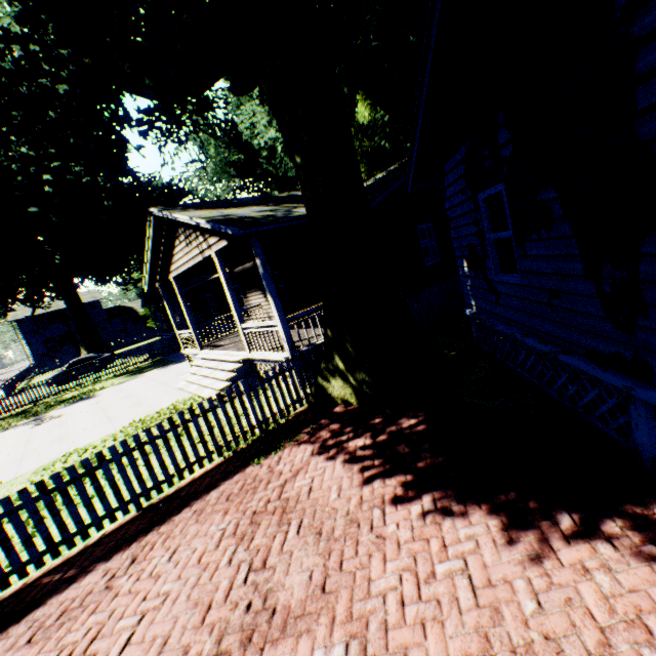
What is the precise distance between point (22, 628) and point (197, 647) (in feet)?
8.67

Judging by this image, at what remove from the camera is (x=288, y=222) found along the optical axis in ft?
27.6

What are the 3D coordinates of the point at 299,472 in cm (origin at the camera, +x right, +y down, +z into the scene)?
(-47, 239, 545)

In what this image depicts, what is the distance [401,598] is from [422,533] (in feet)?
2.42

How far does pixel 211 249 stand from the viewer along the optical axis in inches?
406

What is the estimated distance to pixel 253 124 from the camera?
44812 millimetres

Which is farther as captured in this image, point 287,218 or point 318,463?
point 287,218

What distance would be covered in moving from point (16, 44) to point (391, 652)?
1033cm

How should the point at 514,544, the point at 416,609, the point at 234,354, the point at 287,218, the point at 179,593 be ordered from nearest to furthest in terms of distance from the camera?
the point at 416,609, the point at 514,544, the point at 179,593, the point at 287,218, the point at 234,354

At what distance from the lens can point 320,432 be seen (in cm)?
657

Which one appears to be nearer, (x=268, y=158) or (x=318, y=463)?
(x=318, y=463)

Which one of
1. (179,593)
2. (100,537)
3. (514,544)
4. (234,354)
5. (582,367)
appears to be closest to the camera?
(514,544)

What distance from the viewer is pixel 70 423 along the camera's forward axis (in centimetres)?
1320

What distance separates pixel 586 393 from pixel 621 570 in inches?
126

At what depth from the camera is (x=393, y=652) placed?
8.73 ft

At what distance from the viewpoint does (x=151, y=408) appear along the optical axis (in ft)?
39.1

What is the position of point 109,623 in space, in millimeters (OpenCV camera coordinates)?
(-2462, 3326, 3689)

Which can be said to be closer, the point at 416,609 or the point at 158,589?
the point at 416,609

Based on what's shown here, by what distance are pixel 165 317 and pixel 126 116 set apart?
4830cm

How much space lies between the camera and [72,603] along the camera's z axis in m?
4.13

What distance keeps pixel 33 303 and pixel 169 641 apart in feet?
157

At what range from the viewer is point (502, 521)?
3.51 metres

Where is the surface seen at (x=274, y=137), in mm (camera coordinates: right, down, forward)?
(-6880, -24311, 41938)
